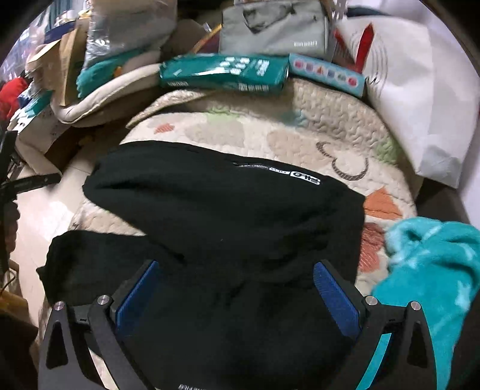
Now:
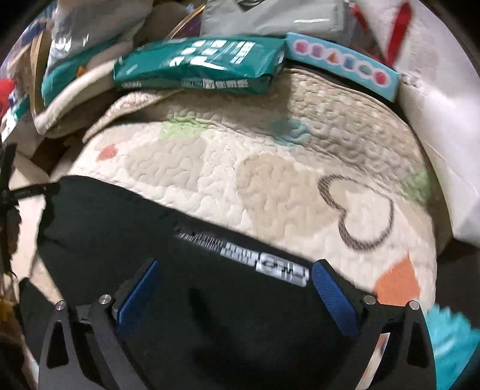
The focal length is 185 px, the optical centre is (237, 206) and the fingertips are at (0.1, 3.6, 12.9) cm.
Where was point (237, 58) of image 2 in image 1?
[260, 71]
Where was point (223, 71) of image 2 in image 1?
[253, 79]
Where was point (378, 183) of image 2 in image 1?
[356, 149]
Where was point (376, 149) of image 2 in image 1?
[352, 128]
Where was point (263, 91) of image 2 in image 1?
[277, 93]
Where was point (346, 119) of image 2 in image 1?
[331, 109]
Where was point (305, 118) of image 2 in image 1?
[304, 110]
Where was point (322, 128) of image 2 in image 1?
[315, 116]
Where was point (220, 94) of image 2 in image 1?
[249, 95]
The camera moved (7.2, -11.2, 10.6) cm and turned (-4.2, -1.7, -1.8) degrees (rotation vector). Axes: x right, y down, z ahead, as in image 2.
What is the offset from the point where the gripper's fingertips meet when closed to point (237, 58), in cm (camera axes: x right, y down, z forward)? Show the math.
Match in image 1: (260, 71)
Lens distortion: too large to triangulate
Estimated depth ≈ 19.8 cm
Right of the camera ≈ -0.1 cm
Down from the camera ≈ -20.8 cm
Offset = (right, down, depth) − fingertips = (-0.1, -20.8, 19.8) − (0.1, 3.6, 12.9) = (-0.2, -24.4, 6.9) cm
Would closing now pinch that exact spot? no
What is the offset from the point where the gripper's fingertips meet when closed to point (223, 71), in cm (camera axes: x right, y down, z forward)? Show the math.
Match in image 1: (253, 79)
Lens distortion: too large to triangulate
Estimated depth ≈ 19.6 cm
Right of the camera ≈ -1.9 cm
Down from the camera ≈ -17.9 cm
Offset = (right, down, depth) − fingertips = (-1.9, -17.9, 19.6) − (0.1, 3.6, 12.9) = (-2.0, -21.5, 6.7) cm
Would closing now pinch that exact spot? no
